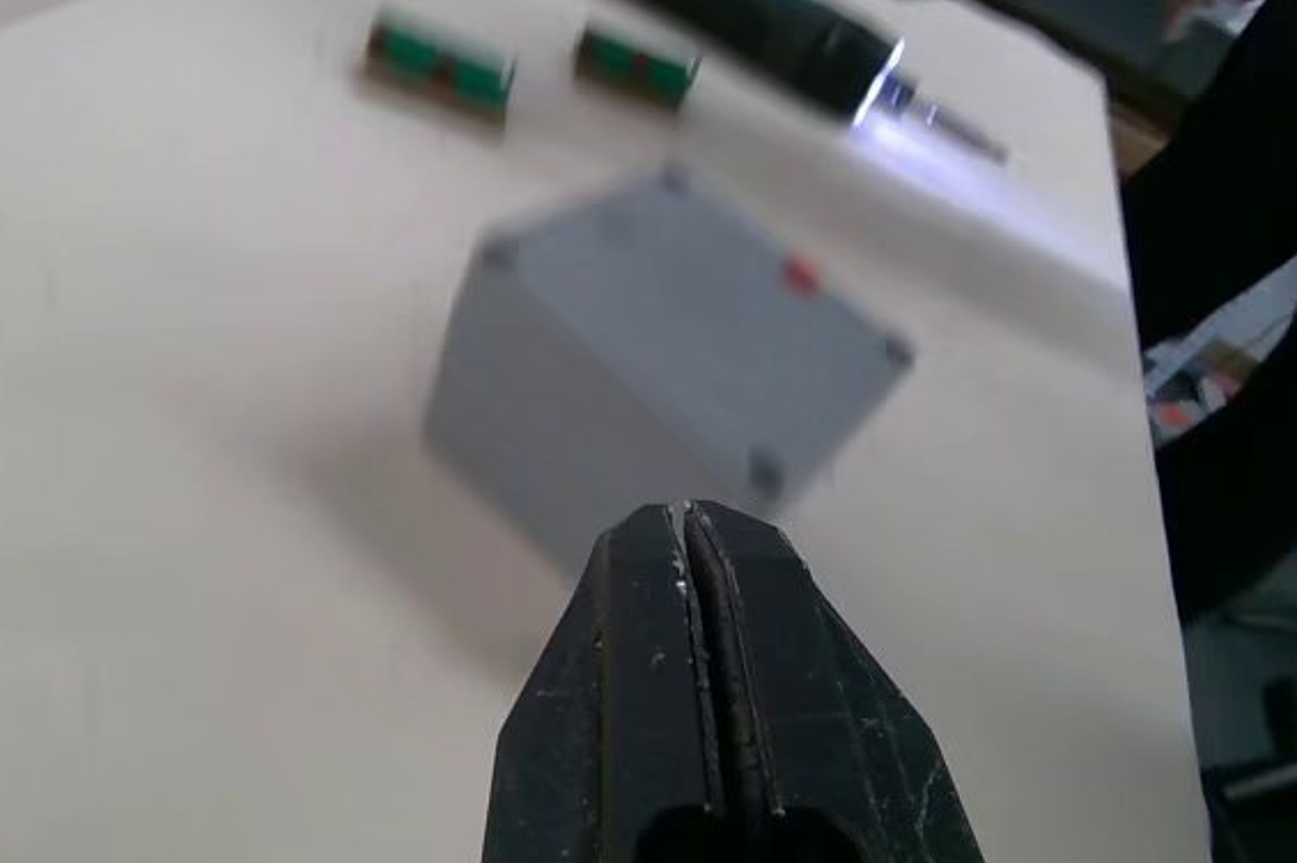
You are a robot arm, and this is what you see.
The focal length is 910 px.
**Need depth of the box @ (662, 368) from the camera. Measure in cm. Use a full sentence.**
From the look of it, the box @ (662, 368) is 17.9cm from the camera.

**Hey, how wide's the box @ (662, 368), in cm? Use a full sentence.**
For the box @ (662, 368), the width is 7.9cm.

